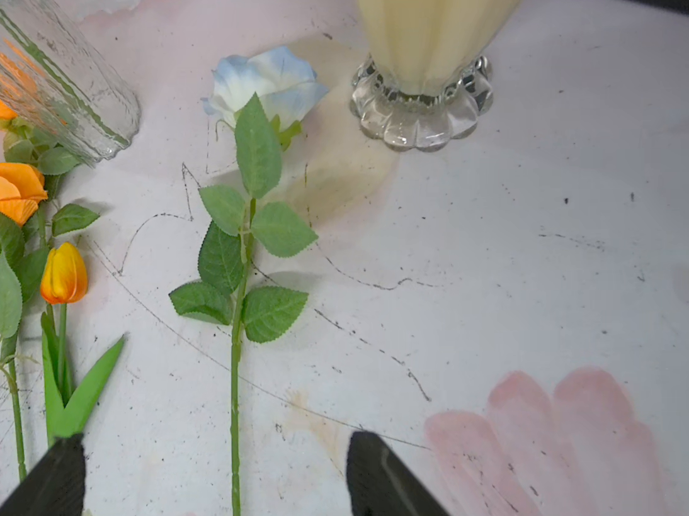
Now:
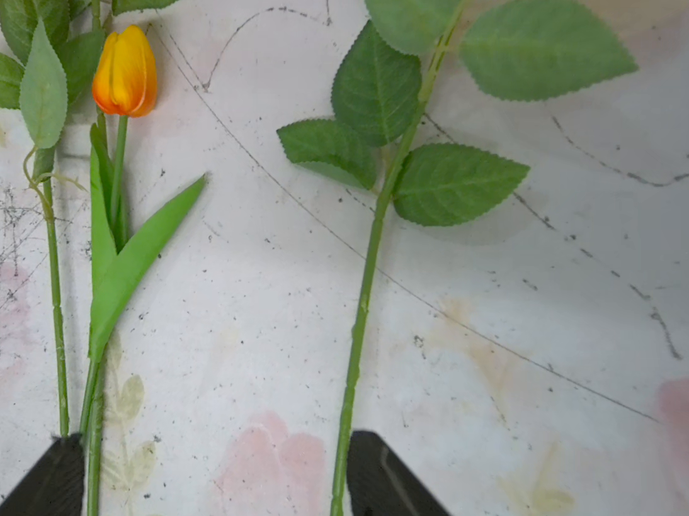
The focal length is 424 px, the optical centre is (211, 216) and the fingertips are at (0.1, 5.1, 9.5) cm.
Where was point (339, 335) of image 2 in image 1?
[227, 436]
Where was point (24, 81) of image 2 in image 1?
out of view
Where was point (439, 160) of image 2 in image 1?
[261, 298]
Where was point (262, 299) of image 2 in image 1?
[172, 421]
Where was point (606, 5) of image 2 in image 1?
[339, 187]
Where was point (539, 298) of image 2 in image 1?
[344, 378]
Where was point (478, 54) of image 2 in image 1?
[261, 233]
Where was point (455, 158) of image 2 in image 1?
[269, 295]
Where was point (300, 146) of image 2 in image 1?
[183, 303]
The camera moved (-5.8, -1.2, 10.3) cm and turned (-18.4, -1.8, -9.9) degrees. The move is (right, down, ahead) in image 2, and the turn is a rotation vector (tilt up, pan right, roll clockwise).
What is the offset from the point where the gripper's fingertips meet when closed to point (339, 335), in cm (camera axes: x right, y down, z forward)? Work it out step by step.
In image 1: (227, 436)
Lens distortion: small
With the camera's turn undone = (227, 436) rotated by (18.4, 1.8, 9.9) degrees = (215, 285)
Shift in x = 215 - 339 = -124 px
Pixels from centre = 215 - 211 = 4 px
Depth = (focal length * move right - pixels from centre * move ahead) / shift = (424 * (-5.8) - 4 * 10.3) / (-124) = (-2459.2 - 41.2) / (-124) = -2500.4 / (-124) = 20.2 cm
Right of the camera: about 6.1 cm
Down from the camera: about 5.3 cm
From the fingertips = (right, down, depth) - fingertips = (6.1, 5.3, 20.2) - (0.1, 5.1, 9.5) = (6.0, 0.2, 10.7) cm
Would the fingertips close on that exact spot? no
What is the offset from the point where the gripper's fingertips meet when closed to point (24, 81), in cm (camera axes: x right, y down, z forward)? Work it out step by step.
In image 1: out of view, so can't triangulate
Depth by eye: about 24.0 cm
Right of the camera: about -10.6 cm
Down from the camera: about -7.1 cm
From the fingertips = (right, down, depth) - fingertips = (-10.6, -7.1, 24.0) - (0.1, 5.1, 9.5) = (-10.7, -12.2, 14.5) cm
Would the fingertips close on that exact spot? no
